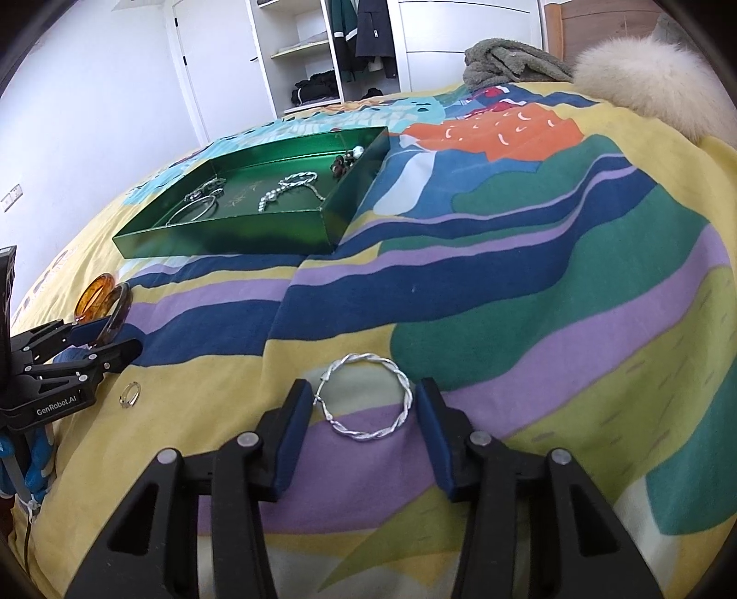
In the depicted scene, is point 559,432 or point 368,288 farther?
point 368,288

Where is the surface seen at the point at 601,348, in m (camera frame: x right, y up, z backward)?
(0.086, -0.014, -0.075)

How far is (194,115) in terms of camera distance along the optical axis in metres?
1.698

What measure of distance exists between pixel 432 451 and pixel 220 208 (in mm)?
306

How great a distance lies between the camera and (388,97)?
773 mm

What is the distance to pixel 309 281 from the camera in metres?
0.155

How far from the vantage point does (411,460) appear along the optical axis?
8.5 cm

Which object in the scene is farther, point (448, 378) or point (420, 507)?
point (448, 378)

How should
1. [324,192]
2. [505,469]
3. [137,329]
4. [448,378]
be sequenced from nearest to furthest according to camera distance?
[505,469] < [448,378] < [137,329] < [324,192]

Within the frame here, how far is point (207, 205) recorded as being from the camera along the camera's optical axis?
28.8 cm

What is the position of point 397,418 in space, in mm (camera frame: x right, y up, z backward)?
(12, -39, -96)

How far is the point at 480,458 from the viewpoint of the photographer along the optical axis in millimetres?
67

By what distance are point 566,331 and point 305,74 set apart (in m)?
2.099

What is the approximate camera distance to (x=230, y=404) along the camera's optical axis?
113 millimetres

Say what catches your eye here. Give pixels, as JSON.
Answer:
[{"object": "twisted silver hoop", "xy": [406, 385]}, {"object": "small ring", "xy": [130, 395]}]

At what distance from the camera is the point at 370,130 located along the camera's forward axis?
293mm

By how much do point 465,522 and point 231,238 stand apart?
0.704ft

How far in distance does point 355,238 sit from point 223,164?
0.350m
